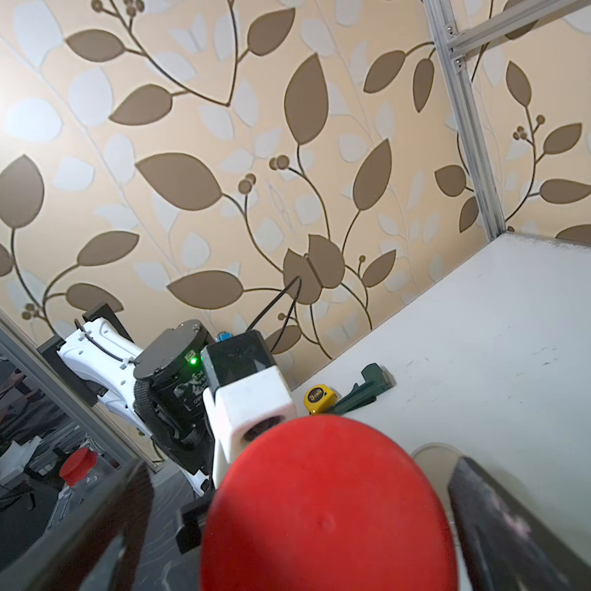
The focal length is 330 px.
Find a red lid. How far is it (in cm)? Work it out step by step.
Location: (328, 513)
Opposite edges: (212, 503), (440, 503)
Span in the image = 440 − 212 = 228 px
Real span ≈ 6.0 cm
Depth = focal length × real span ÷ span in the image = 330 × 6.0 ÷ 228 = 8.7 cm
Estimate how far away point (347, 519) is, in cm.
8.2
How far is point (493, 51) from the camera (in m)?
0.648
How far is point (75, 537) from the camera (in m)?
0.068
